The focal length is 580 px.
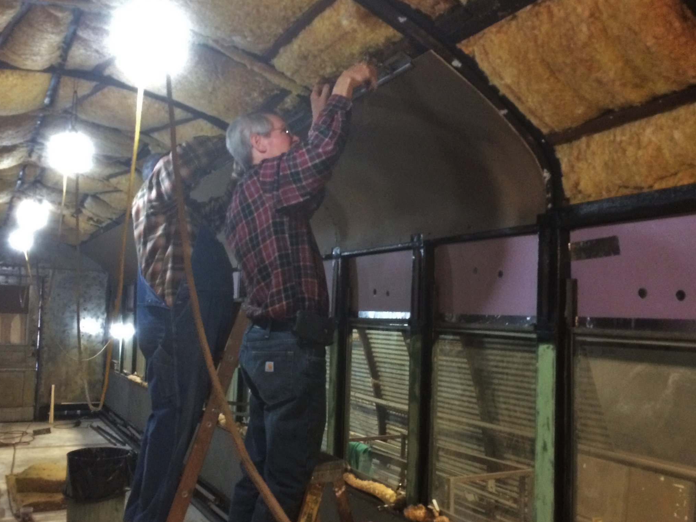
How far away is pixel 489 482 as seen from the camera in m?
2.49

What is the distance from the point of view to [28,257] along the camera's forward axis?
8.44 meters

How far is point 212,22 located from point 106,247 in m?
6.25

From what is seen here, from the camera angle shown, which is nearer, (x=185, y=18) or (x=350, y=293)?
(x=185, y=18)

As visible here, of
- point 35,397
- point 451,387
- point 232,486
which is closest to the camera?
point 451,387

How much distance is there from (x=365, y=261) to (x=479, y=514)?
1.32m

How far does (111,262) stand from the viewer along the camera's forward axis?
822cm

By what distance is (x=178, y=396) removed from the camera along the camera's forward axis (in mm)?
2008

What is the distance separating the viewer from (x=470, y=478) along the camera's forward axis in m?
2.31

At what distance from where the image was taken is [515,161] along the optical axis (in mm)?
2067

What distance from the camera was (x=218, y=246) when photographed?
224 centimetres

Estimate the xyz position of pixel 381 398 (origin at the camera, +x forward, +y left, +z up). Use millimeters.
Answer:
(3136, -184, -751)

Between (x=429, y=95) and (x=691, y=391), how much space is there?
1.30 m

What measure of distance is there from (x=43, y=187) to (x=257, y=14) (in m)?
4.19

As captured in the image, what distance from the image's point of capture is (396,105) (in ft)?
7.42

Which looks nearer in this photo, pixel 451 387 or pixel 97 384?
pixel 451 387

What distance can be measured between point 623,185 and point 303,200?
100 cm

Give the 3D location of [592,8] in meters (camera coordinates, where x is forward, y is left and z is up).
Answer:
(1.48, -0.61, 0.63)

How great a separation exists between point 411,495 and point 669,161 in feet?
5.62

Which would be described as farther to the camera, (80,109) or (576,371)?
(80,109)

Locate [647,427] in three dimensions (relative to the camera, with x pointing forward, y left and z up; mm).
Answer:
(1927, -993, -552)

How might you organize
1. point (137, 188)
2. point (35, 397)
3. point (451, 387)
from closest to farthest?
point (451, 387) → point (137, 188) → point (35, 397)

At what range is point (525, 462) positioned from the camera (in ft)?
7.61
